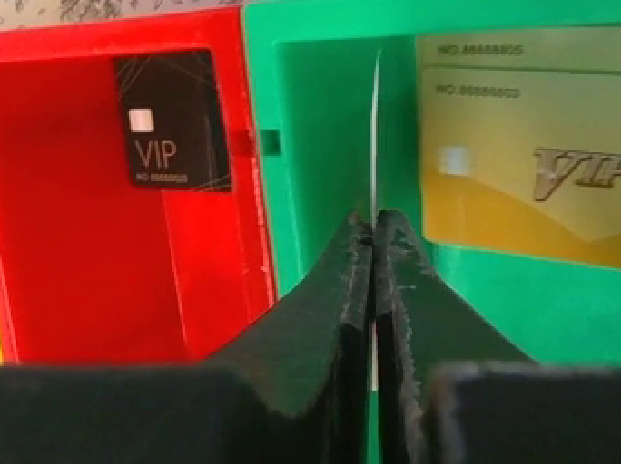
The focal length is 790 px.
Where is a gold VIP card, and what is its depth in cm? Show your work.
Position in the image: (572, 160)
Opposite edges: (570, 259), (578, 73)
Size in the image = √((578 − 570)² + (259 − 73)²) = 186 px
Actual size ≈ 5.3 cm
Distance = focal length × actual size ÷ size in the image = 790 × 5.3 ÷ 186 = 22.5 cm
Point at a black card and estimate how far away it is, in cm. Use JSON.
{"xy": [171, 109], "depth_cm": 28.5}
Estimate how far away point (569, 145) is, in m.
0.216
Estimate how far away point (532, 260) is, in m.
0.251
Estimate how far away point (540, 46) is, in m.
0.215
